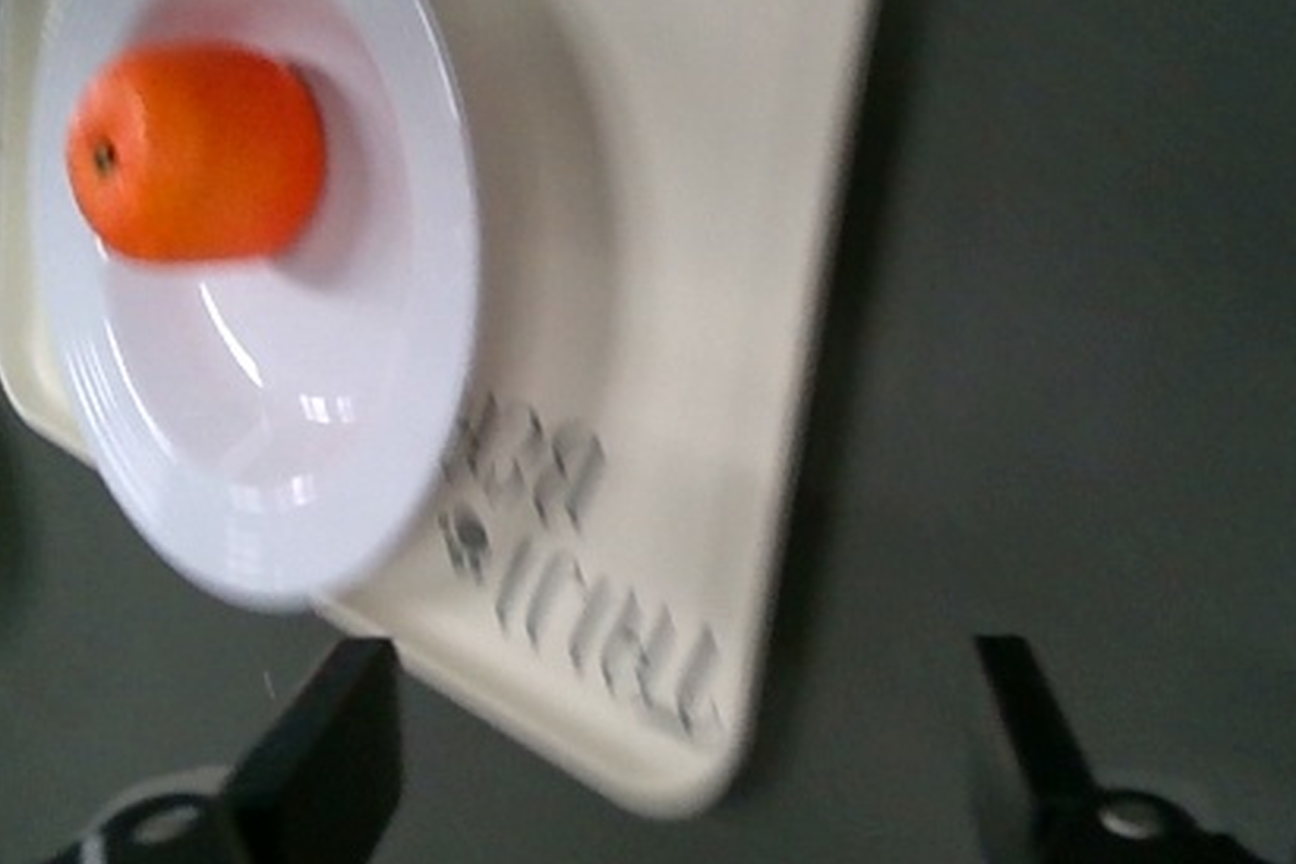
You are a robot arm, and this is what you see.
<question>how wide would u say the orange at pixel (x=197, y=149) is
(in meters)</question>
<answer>0.071 m</answer>
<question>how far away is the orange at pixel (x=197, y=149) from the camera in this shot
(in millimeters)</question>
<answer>339 mm</answer>
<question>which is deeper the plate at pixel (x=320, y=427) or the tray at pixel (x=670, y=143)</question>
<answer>The plate</answer>
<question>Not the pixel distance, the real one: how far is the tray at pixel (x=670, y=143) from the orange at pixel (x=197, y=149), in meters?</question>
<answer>0.140 m</answer>
